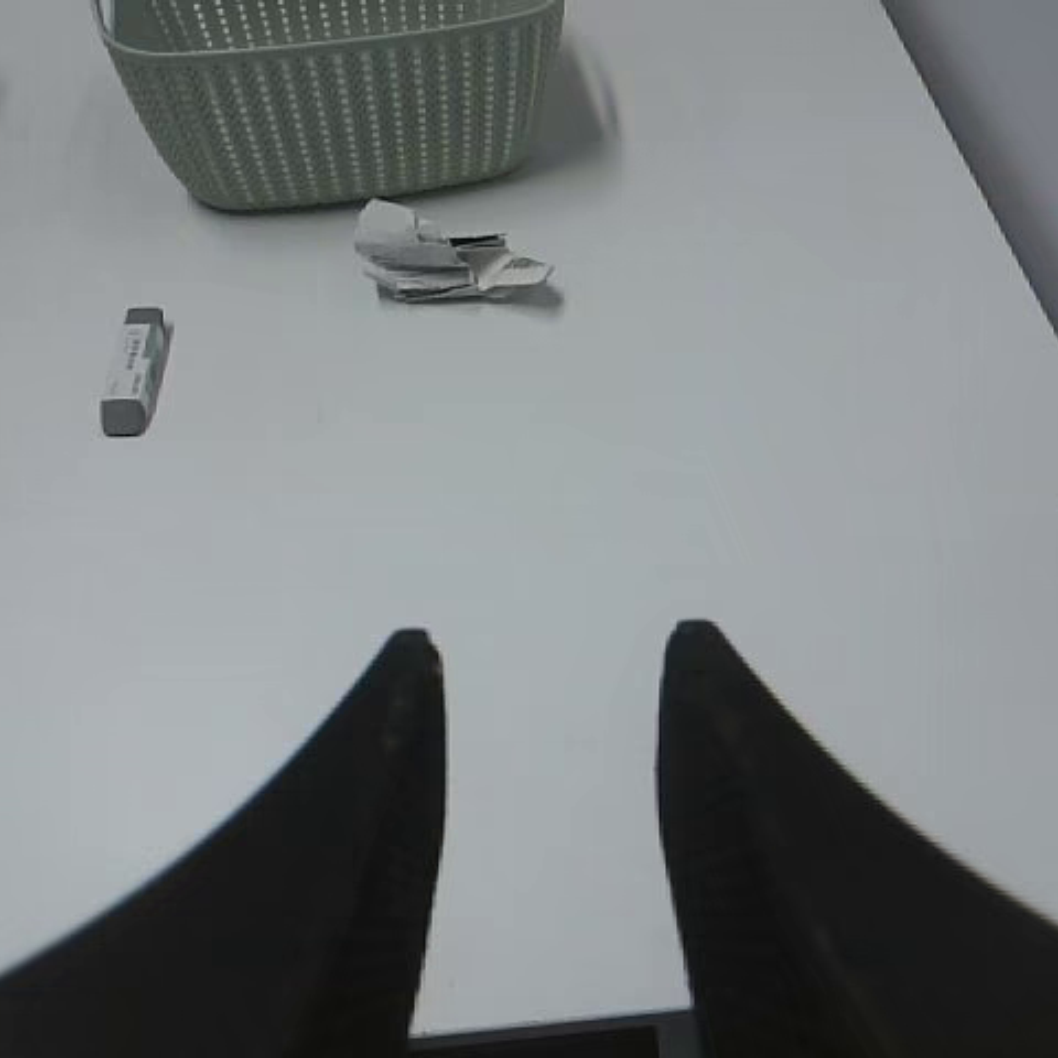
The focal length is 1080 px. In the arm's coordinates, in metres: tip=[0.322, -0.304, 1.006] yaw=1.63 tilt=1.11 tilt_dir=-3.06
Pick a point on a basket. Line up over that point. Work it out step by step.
Basket: pixel (278, 104)
Spot straight below the gripper: below the image
Gap right in the image ≈ -0.119 m
Gap up in the image ≈ 0.375 m
Image right, in the arm's axes = (cos(yaw), sin(yaw)) = (cos(1.63), sin(1.63)) = (-0.059, 0.998)
Image up, in the arm's axes = (-sin(yaw), cos(yaw)) = (-0.998, -0.059)
Move = gap right × image right + gap up × image up = -0.119 × (-0.059, 0.998) + 0.375 × (-0.998, -0.059) = (-0.367, -0.141) m
Goal = tip + move = (0.322, -0.304) + (-0.367, -0.141) = (-0.045, -0.445) m
Length of the move = √((-0.367)² + (-0.141)²) = 0.393 m
Lined up before moving (within 0.02 m)? 0.393 ≥ 0.02, so no
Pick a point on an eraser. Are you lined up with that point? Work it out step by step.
Eraser: pixel (135, 375)
Spot straight below the gripper: below the image
Gap right in the image ≈ -0.175 m
Gap up in the image ≈ 0.265 m
Image right, in the arm's axes = (cos(yaw), sin(yaw)) = (cos(1.63), sin(1.63)) = (-0.059, 0.998)
Image up, in the arm's axes = (-sin(yaw), cos(yaw)) = (-0.998, -0.059)
Move = gap right × image right + gap up × image up = -0.175 × (-0.059, 0.998) + 0.265 × (-0.998, -0.059) = (-0.254, -0.190) m
Goal = tip + move = (0.322, -0.304) + (-0.254, -0.190) = (0.068, -0.494) m
Length of the move = √((-0.254)² + (-0.190)²) = 0.317 m
Lined up (within 0.02 m)? 0.317 ≥ 0.02, so no
